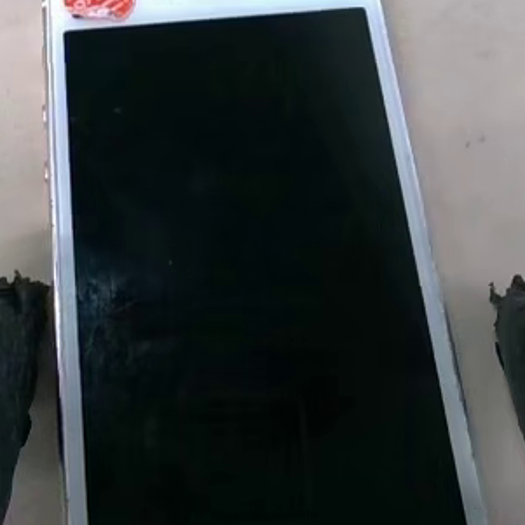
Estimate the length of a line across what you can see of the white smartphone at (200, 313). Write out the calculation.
True span: about 5.6 cm
Edge pixels: (56, 320), (442, 302)
Apparent span = sqrt((442 - 56)^2 + (320 - 302)^2) = 386 px
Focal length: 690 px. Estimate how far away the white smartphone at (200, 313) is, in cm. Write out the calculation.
Distance from the camera = focal length * true span / apparent span = 690 * 5.6 / 386 = 10.0 cm
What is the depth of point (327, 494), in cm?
9.0
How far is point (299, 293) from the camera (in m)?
0.10
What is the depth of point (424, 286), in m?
0.10
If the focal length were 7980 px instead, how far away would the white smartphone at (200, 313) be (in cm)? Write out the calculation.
Distance from the camera = focal length * true span / apparent span = 7980 * 5.6 / 386 = 115.8 cm
